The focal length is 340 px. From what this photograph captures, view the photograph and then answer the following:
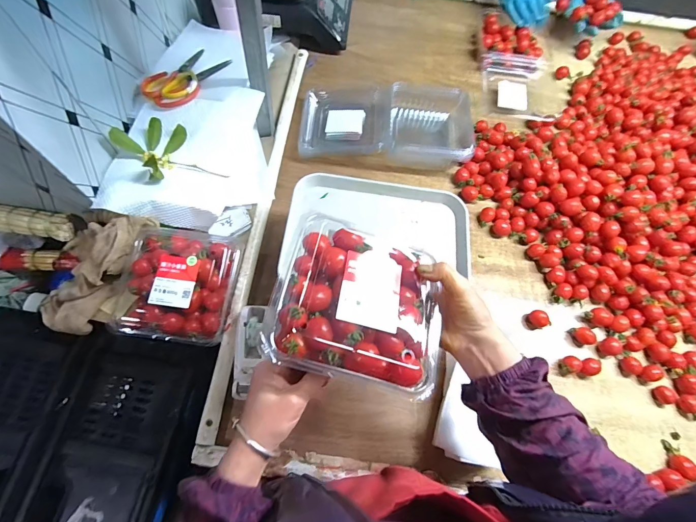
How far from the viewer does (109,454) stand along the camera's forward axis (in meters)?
0.53

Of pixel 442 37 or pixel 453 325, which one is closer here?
pixel 453 325

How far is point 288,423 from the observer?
0.34 m

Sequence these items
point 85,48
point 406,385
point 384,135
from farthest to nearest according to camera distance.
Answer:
point 384,135 > point 85,48 > point 406,385

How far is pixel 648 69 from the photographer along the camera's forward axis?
92.7 cm

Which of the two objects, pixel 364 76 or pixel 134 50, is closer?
pixel 134 50

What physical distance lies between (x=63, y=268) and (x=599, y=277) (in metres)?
1.00

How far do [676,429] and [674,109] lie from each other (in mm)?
683

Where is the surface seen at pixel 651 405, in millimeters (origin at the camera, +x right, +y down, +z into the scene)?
(501, 239, 593)

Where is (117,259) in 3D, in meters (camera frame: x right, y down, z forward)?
(-0.367, -0.002, 0.519)

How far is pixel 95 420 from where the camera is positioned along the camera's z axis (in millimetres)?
547

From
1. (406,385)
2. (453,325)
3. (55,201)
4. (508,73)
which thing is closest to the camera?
(406,385)

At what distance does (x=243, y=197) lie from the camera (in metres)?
0.62

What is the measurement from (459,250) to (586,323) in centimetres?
29.4

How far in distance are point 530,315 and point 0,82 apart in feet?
2.66

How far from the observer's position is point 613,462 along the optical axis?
330 mm

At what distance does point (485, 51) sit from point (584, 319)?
65.8 cm

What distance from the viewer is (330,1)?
0.81m

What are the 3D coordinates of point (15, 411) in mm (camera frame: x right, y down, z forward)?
(-564, 254, 544)

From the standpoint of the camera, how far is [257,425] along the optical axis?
0.33 metres

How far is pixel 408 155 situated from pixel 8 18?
61.9 centimetres

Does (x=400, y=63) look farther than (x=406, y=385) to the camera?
Yes

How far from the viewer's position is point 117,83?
54.3 centimetres
